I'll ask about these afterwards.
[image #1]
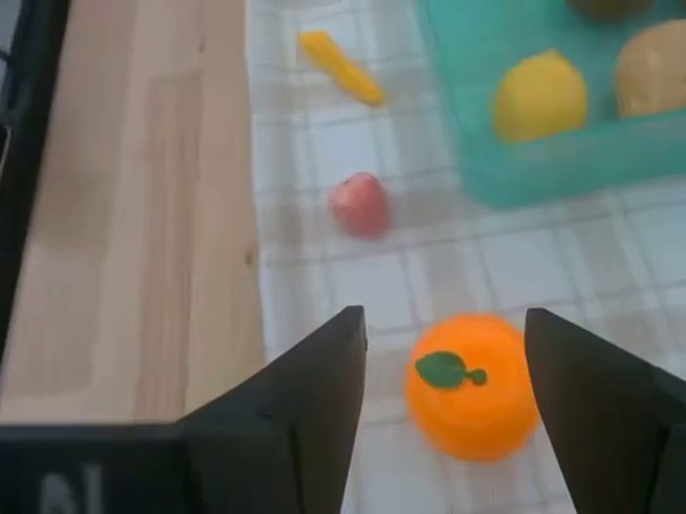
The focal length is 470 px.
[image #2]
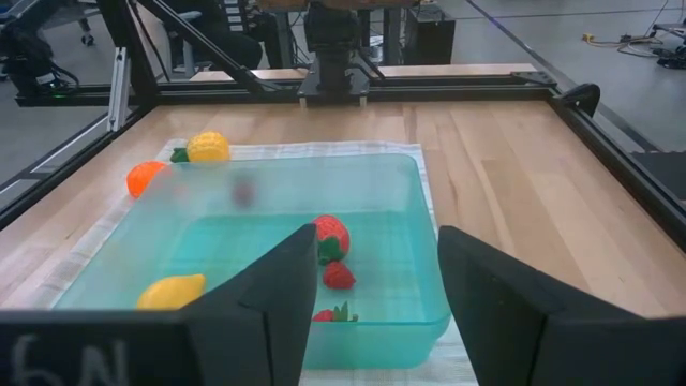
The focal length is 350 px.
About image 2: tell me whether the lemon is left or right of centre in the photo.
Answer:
left
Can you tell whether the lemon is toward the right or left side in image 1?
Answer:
right
